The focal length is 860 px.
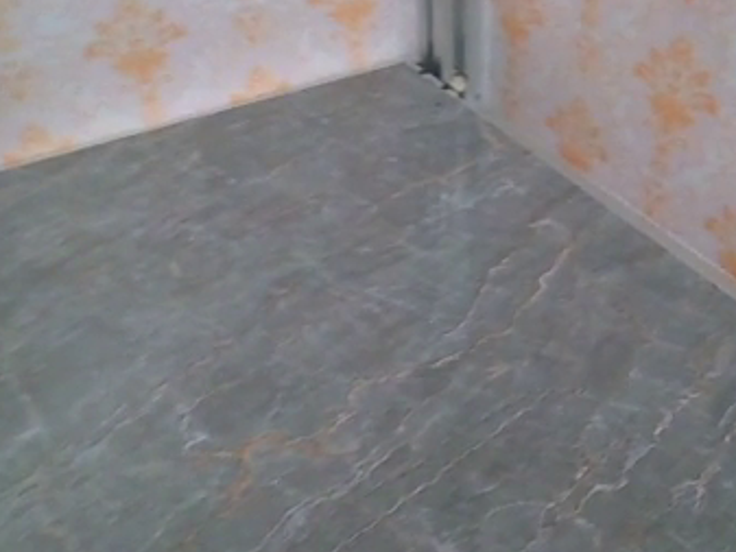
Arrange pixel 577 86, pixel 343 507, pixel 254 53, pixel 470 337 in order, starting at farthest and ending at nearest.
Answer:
pixel 254 53, pixel 577 86, pixel 470 337, pixel 343 507

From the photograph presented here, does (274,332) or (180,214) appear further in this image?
(180,214)

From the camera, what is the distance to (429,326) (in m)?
0.35

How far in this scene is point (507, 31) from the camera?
559 mm

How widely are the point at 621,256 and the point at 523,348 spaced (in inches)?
3.06

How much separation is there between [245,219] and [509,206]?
0.13 metres

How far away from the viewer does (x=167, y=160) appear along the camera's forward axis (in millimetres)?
475

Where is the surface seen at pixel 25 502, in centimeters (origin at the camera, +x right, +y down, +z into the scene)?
(-11.6, 7.7, 29.2)

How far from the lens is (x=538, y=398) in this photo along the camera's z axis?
0.31m

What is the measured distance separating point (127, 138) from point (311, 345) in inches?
8.59

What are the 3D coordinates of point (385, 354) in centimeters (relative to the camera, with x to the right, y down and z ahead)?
(0.7, 3.1, 33.8)

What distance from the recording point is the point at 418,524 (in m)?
0.27

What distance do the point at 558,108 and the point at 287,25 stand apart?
180mm

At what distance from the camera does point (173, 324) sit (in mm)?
363

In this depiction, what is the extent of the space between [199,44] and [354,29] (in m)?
0.10

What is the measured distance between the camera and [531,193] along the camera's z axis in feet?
1.39

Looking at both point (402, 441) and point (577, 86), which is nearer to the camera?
point (402, 441)

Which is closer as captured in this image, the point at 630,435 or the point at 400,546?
the point at 400,546

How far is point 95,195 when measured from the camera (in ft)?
1.48

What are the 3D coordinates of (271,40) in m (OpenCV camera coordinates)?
(-0.061, -0.150, 0.554)

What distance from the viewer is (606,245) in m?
0.39

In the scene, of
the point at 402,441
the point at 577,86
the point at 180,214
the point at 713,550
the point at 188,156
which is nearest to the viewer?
the point at 713,550

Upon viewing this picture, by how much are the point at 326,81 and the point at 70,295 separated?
0.817 ft
